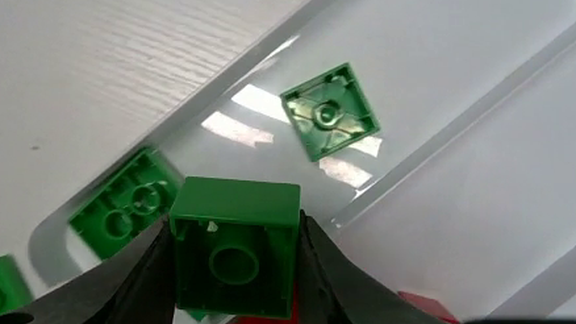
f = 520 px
Which side of the small green brick at (137, 194), left or right in the camera view, faces away from the square green brick at (330, 115)?
Left.

Once the picture is given a quarter turn to the left, is the small green brick at (137, 194) positioned lower or higher than the square green brick at (330, 115)?
Lower.

